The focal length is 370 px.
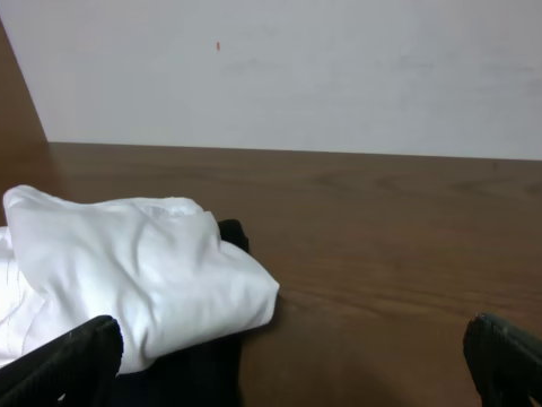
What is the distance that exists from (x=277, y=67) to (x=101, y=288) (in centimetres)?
42.7

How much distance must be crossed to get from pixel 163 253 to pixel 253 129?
0.379 meters

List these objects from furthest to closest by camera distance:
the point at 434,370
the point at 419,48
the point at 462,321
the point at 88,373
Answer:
the point at 419,48 > the point at 462,321 > the point at 434,370 > the point at 88,373

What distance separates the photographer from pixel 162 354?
23.1 cm

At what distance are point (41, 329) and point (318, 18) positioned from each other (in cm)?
48.4

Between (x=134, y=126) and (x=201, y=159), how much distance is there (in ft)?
0.491

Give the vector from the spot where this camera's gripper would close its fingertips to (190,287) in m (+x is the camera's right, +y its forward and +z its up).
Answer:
(-0.060, 0.158, -0.023)

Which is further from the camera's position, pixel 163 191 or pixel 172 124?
pixel 172 124

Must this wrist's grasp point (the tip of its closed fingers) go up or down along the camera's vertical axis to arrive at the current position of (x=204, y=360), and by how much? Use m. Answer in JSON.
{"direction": "down", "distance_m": 0.067}

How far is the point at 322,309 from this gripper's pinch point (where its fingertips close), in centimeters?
23.9

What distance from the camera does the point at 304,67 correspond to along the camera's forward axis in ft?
1.785

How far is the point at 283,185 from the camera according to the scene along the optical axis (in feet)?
1.701

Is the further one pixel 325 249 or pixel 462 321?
pixel 325 249

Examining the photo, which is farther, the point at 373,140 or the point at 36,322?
the point at 373,140

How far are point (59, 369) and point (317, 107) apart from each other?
0.543 metres

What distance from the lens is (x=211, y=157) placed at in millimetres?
615

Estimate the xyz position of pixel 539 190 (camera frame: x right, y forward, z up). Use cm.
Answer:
(36.5, 47.2, 1.8)

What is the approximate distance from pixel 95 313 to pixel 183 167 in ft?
1.266

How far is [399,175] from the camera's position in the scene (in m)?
0.528

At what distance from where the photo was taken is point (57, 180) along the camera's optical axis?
0.571 m

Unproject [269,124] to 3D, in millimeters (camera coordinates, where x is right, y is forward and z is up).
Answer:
(-2, 603, 129)

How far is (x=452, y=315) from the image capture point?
0.306 metres

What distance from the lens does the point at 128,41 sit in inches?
23.14

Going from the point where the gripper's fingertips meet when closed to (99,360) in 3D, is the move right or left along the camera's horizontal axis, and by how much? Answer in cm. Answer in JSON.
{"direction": "left", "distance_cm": 4.5}

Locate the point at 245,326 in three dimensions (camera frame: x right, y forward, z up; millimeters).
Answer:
(-18, 269, -89)

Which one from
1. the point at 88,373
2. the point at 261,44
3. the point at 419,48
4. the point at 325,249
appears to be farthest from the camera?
the point at 261,44

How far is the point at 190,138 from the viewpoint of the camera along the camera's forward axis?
0.647m
